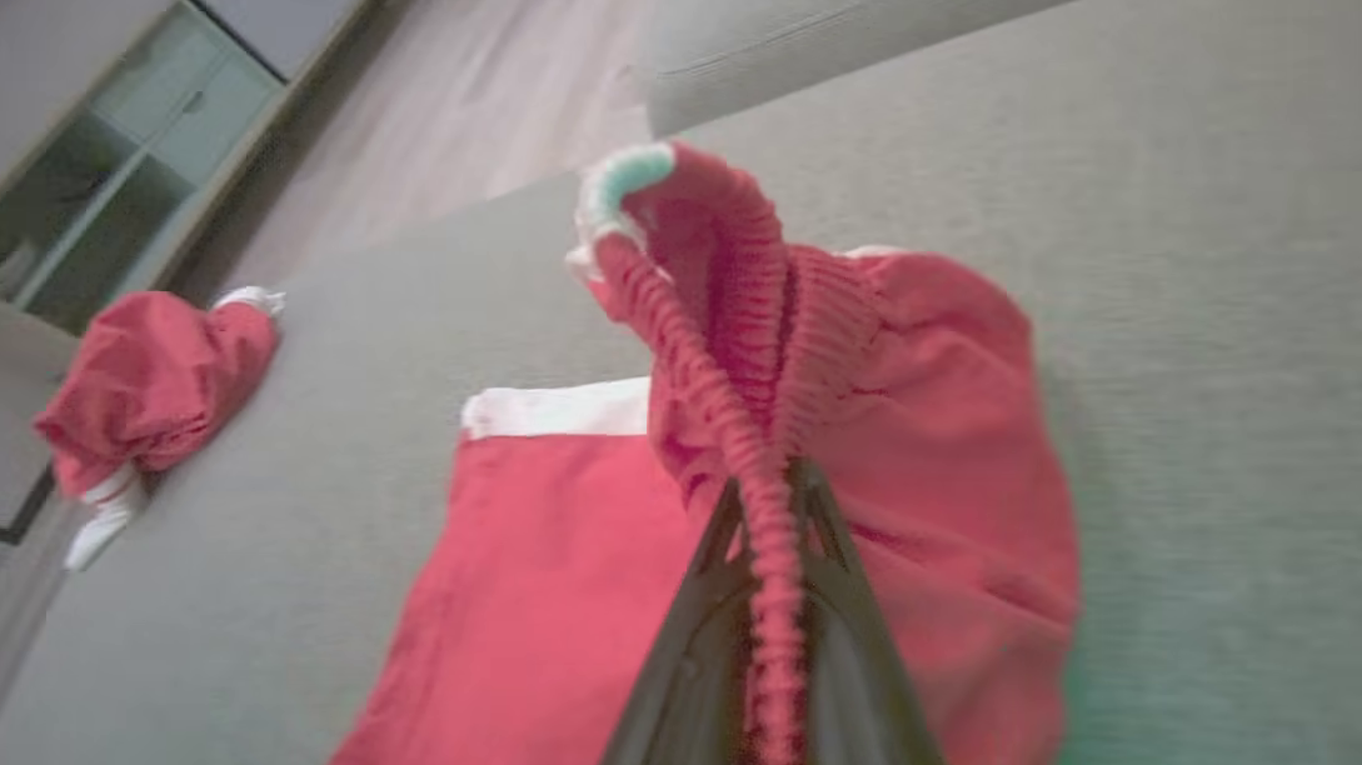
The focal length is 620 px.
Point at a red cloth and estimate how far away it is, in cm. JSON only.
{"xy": [169, 366], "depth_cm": 39.6}
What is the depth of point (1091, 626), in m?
0.145
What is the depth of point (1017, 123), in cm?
23.3
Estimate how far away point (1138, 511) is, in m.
0.152
